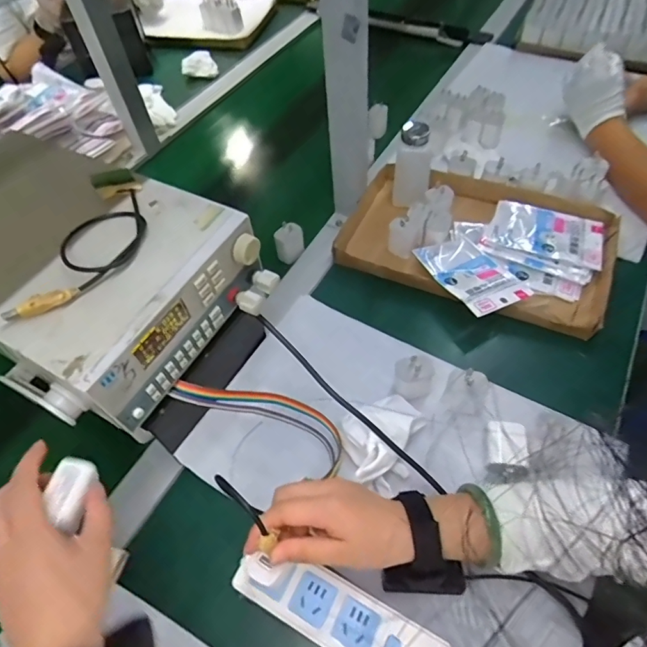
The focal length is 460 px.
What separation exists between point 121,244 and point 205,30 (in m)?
0.96

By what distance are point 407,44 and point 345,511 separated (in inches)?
45.02

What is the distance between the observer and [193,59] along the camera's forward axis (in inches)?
38.94

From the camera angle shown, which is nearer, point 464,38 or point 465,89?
point 464,38

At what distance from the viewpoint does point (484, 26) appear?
1.11 meters

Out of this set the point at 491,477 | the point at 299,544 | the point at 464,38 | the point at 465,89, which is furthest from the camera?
the point at 465,89

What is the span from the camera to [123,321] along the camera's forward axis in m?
0.38

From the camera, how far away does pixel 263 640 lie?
1.377 feet

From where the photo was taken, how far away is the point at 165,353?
0.42 meters

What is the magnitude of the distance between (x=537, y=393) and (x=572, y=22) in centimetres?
86.2

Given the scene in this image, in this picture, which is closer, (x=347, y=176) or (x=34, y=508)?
(x=34, y=508)

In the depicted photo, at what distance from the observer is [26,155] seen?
0.52 meters

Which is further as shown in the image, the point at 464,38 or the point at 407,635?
the point at 464,38

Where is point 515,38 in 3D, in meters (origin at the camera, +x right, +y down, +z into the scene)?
(0.434, -0.646, 1.018)

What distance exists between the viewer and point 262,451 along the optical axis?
49.7 centimetres

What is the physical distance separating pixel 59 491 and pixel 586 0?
1.32m

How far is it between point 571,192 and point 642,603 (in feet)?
1.68

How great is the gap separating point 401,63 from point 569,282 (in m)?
0.88

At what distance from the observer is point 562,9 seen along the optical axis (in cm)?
98.4

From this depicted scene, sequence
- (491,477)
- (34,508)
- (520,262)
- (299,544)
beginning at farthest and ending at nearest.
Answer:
(520,262)
(491,477)
(299,544)
(34,508)

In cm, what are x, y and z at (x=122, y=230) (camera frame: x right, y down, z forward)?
(-18.8, -8.7, 42.6)

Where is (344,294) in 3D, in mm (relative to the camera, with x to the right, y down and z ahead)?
(33, -45, 713)

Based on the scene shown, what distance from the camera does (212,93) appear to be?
0.99 meters
